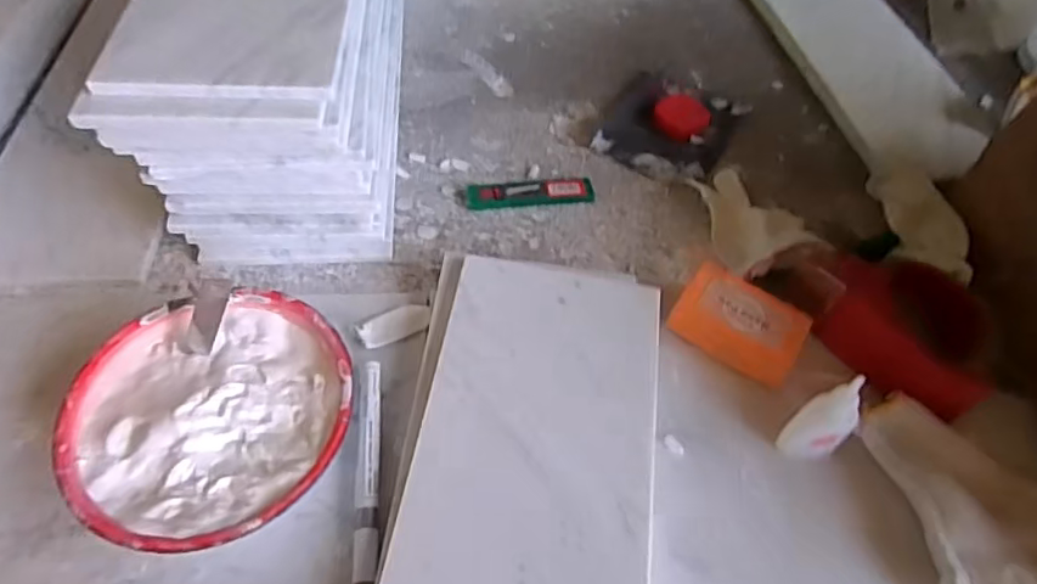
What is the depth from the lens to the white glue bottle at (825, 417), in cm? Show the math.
Opposite edges: (786, 455), (864, 378)
Real size across the view ~ 7.2 cm
Size in pixels = sqrt((864 - 786)**2 + (455 - 378)**2) = 110 px
Focal length ~ 680 px
Distance from the camera = focal length * real size / size in pixels = 680 * 7.2 / 110 = 44.5 cm
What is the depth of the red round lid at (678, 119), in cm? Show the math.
Opposite edges: (652, 118), (712, 118)
Real size across the view ~ 6.2 cm
Size in pixels = 712 - 652 = 60 px
Distance from the camera = focal length * real size / size in pixels = 680 * 6.2 / 60 = 70.3 cm
